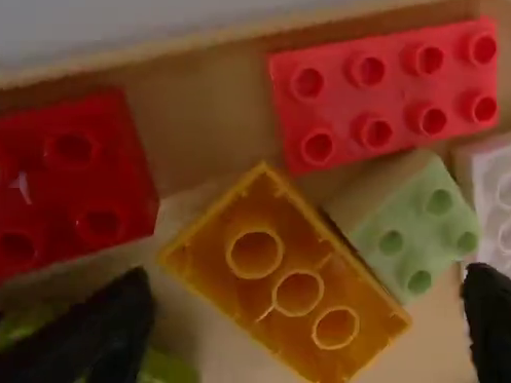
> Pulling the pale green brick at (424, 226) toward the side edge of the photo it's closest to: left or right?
right
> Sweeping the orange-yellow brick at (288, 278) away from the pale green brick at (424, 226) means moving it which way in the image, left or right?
left
